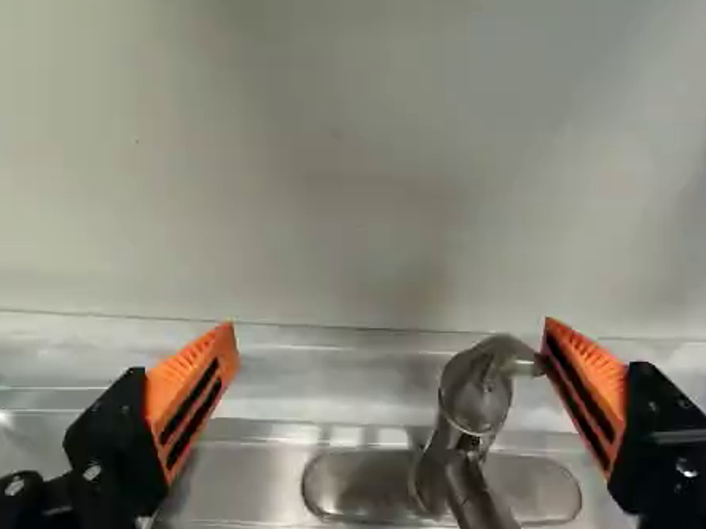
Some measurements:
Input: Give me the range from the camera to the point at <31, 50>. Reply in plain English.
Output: I'd say 22.8 cm.
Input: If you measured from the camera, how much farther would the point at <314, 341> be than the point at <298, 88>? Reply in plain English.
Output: Just about 15.4 cm.
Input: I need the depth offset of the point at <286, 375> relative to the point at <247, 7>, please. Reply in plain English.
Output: About 20.4 cm further away.
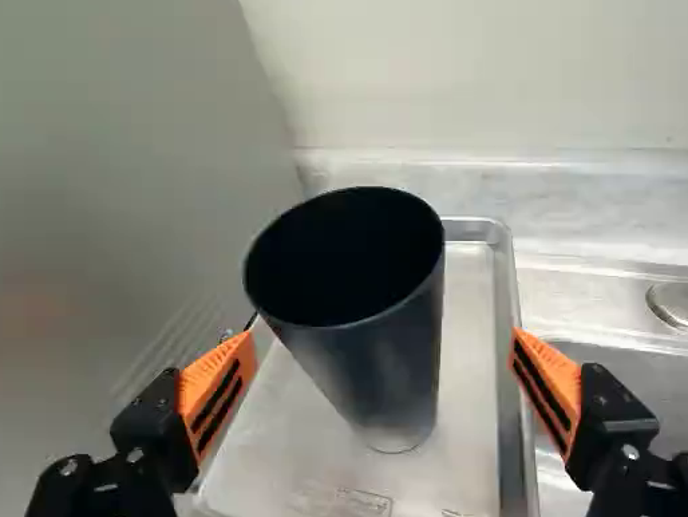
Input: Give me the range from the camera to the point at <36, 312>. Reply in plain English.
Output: I'd say 16.2 cm.
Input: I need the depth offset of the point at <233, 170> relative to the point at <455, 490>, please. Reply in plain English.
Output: About 7.7 cm further away.
